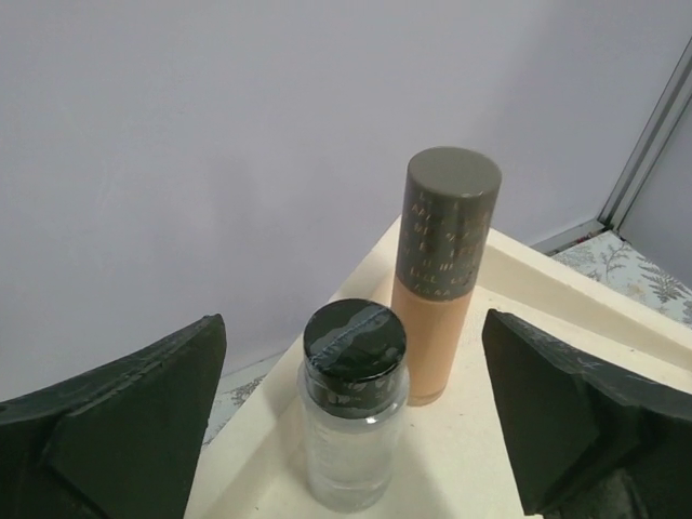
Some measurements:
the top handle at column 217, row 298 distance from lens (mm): top handle not found
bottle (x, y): column 355, row 433
